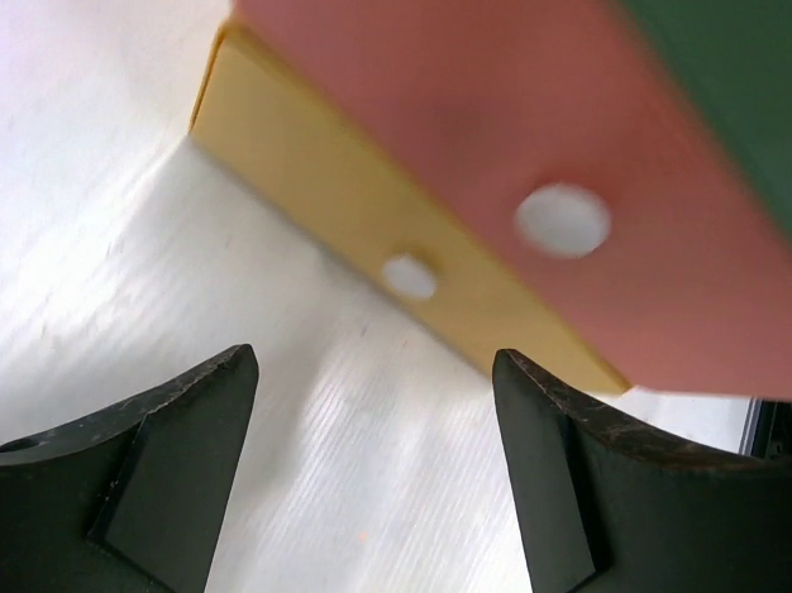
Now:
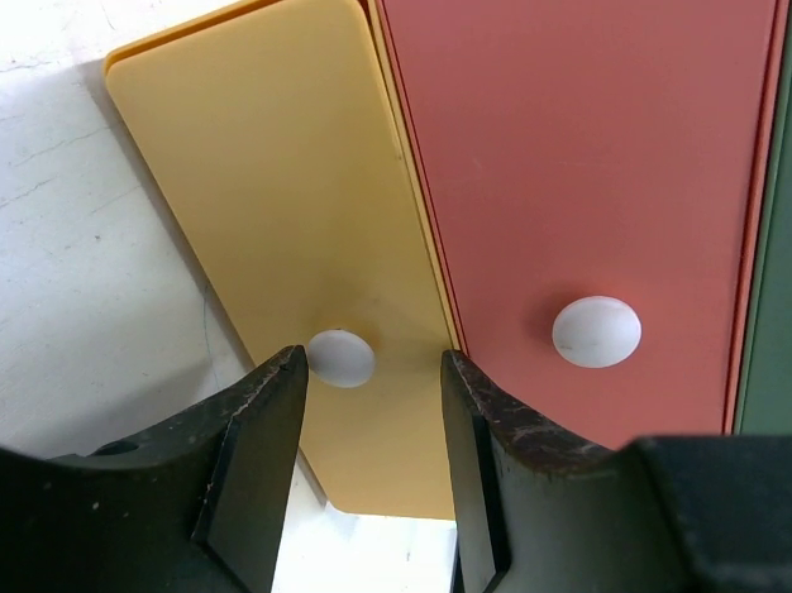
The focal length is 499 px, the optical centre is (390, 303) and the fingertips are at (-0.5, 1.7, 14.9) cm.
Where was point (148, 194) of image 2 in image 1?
[257, 199]
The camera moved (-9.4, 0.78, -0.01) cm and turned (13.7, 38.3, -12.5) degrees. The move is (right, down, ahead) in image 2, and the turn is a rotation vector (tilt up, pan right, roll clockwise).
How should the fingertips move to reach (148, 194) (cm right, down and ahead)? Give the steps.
Match in image 1: (257, 199)
Lens distortion: small
With the camera's turn undone = (257, 199) rotated by (-13.7, -38.3, 12.5) degrees = (-220, 210)
Shift in x = -220 - 148 = -368 px
Pixels from centre = -220 - 390 = -610 px
Depth = (focal length · move right - pixels from centre · move ahead) / shift = (499 · (-9.4) - (-610) · (-0.01)) / (-368) = (-4690.6 - 6.1) / (-368) = -4696.7 / (-368) = 12.8 cm
Right of the camera = (x - centre x) · depth / focal length = (148 - 390) · 12.8 / 499 = -6.2 cm
Down from the camera = (y - centre y) · depth / focal length = (194 - 303) · 12.8 / 499 = -2.8 cm
Offset = (right, down, depth) - fingertips = (-6.2, -2.8, 12.8) - (-0.5, 1.7, 14.9) = (-5.7, -4.5, -2.1) cm
If I closed now, would that point be between the fingertips? no
